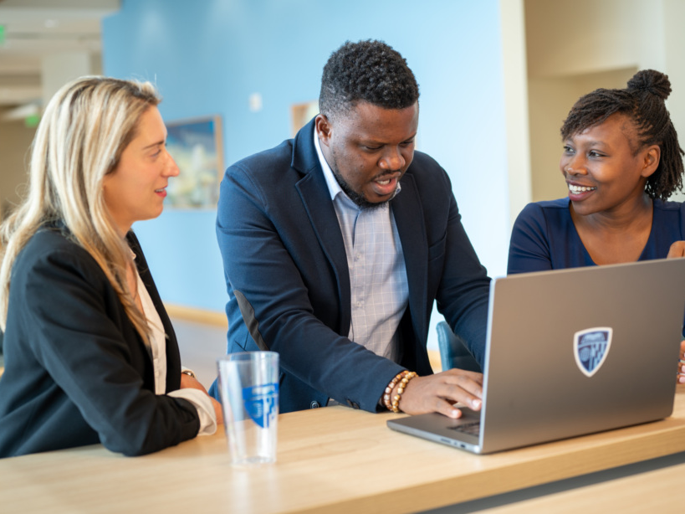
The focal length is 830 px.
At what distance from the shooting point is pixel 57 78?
13014 millimetres

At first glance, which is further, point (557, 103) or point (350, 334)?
point (557, 103)

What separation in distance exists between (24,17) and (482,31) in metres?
6.48

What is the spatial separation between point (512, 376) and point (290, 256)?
2.58 ft

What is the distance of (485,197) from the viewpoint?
5532 mm

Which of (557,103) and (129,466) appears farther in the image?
(557,103)

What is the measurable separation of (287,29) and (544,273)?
6.30 meters

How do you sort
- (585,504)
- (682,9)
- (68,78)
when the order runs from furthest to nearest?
(68,78), (682,9), (585,504)

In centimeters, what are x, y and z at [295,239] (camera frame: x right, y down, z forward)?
(-10, -4, 185)

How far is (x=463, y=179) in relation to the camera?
569 cm

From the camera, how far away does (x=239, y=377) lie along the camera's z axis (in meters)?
1.16

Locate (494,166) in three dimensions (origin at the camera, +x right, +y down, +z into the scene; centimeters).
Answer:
(100, -59, 540)

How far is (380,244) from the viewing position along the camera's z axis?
2.00 metres

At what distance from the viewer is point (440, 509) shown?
118 centimetres

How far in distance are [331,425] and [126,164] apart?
1.91 ft

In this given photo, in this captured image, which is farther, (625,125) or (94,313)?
(625,125)

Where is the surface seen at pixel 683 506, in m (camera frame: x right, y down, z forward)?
(0.48, 0.35, 1.17)

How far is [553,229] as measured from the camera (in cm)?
218

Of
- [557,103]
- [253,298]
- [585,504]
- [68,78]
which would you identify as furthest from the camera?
[68,78]

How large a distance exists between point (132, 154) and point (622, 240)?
1.31 meters

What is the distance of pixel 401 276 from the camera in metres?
2.02

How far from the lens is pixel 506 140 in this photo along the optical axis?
17.2 ft

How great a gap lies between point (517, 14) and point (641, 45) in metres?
1.06
